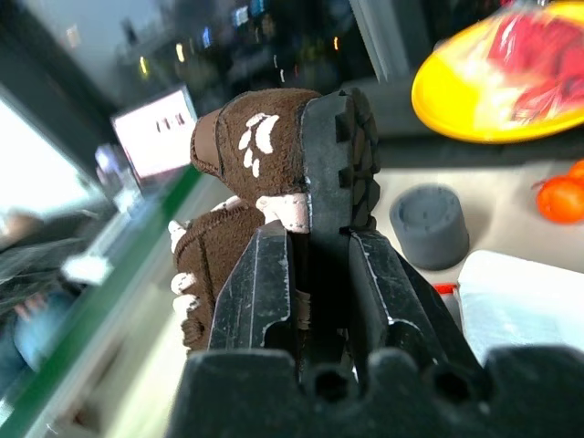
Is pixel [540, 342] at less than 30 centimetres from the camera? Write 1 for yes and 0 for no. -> 1
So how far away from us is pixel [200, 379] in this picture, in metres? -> 0.052 metres
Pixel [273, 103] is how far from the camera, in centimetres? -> 10.7 centimetres
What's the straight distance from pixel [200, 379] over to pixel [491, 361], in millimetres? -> 44 millimetres
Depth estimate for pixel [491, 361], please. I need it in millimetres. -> 55 millimetres
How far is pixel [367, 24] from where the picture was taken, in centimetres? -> 65.3 centimetres
